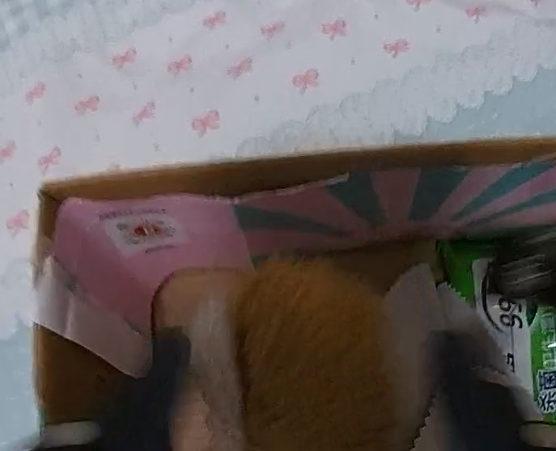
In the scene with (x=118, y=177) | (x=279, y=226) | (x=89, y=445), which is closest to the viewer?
(x=89, y=445)

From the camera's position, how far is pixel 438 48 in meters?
0.28

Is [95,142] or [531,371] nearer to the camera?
[531,371]

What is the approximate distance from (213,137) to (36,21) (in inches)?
6.45

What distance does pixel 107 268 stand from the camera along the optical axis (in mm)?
193

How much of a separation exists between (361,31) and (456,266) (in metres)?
0.16

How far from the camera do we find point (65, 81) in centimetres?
28.6

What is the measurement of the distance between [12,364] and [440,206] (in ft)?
0.77

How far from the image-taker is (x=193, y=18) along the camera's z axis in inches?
11.72

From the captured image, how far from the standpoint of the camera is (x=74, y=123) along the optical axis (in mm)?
278

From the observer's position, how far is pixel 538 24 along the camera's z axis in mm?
278

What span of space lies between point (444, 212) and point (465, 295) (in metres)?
0.05

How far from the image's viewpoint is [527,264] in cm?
20.1

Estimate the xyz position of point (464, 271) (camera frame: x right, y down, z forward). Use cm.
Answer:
(8.9, 2.2, 22.7)

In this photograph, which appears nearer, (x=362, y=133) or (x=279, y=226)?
(x=279, y=226)

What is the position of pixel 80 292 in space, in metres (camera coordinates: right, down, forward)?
(-0.073, 0.025, 0.174)

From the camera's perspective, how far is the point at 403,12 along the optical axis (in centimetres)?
29.1
